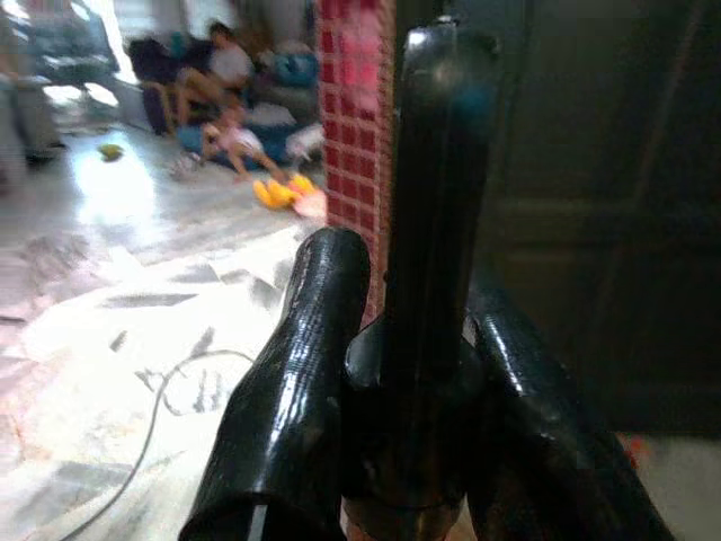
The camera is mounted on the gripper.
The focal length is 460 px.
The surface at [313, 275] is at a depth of 3.3 in.
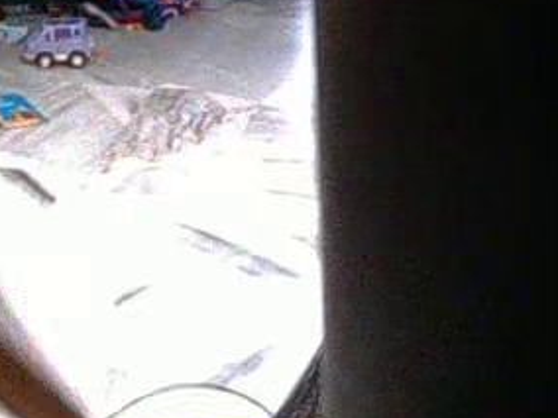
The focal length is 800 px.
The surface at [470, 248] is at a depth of 2.9 in.
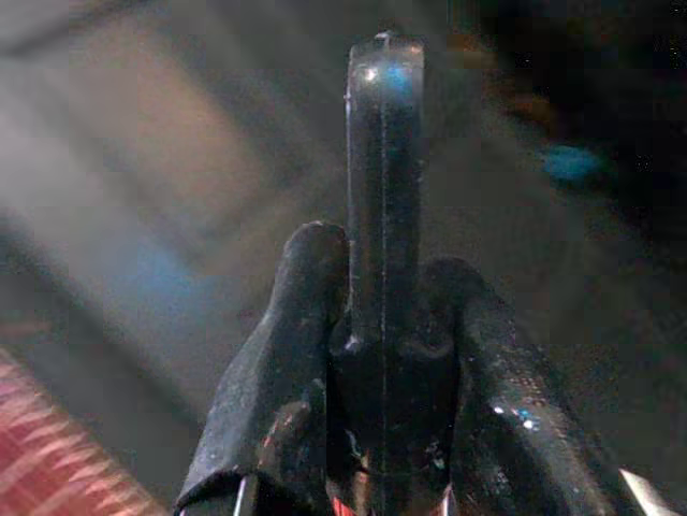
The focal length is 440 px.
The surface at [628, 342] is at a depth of 34.4 in.
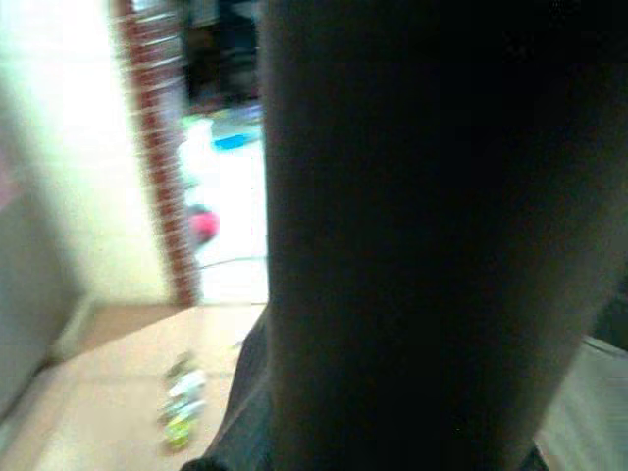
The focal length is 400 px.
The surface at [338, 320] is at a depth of 2.7 in.
